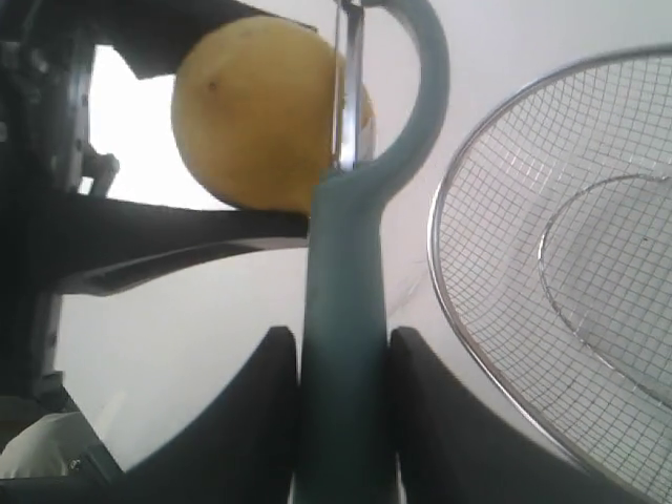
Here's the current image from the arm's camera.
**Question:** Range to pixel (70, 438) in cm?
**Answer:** Approximately 92.9 cm.

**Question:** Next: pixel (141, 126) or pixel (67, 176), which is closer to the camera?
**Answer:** Pixel (67, 176).

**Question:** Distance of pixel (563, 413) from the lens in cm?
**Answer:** Approximately 27.4 cm.

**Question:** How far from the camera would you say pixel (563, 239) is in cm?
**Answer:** Approximately 32.4 cm.

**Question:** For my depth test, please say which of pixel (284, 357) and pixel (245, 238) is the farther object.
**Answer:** Pixel (245, 238).

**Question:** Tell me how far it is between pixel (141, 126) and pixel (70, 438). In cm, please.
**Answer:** Approximately 61.6 cm.

